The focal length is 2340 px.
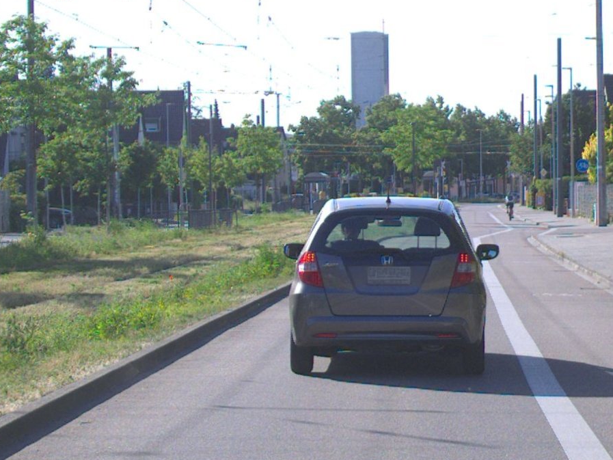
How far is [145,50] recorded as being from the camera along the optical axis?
75.6 meters

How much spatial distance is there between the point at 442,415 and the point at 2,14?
124ft

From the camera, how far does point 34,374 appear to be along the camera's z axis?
1743cm

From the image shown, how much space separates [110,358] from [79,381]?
228cm

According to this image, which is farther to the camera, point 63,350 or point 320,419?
point 63,350

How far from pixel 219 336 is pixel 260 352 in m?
2.14

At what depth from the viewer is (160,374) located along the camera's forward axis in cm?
1920

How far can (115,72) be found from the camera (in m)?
75.8

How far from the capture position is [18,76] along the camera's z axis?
6186cm

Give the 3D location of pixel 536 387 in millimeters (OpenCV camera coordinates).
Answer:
(1787, 1213, 18109)

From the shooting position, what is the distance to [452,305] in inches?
743

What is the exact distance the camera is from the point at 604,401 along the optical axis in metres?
17.0

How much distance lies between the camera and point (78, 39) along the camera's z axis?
6304cm

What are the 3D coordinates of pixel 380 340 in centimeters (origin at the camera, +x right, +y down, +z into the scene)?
(59, 88, 1880)

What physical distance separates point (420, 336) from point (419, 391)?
110 centimetres

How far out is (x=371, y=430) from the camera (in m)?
14.9

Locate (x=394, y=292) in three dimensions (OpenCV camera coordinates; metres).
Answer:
(0.71, 0.50, 18.82)

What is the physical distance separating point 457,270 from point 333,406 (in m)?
2.72

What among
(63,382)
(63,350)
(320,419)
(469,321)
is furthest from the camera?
(63,350)

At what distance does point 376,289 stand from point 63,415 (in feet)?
14.0

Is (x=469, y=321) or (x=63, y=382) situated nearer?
(x=63, y=382)

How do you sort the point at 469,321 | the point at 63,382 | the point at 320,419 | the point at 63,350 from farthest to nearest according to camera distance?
the point at 63,350 → the point at 469,321 → the point at 63,382 → the point at 320,419

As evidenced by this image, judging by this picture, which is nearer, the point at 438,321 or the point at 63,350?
the point at 438,321
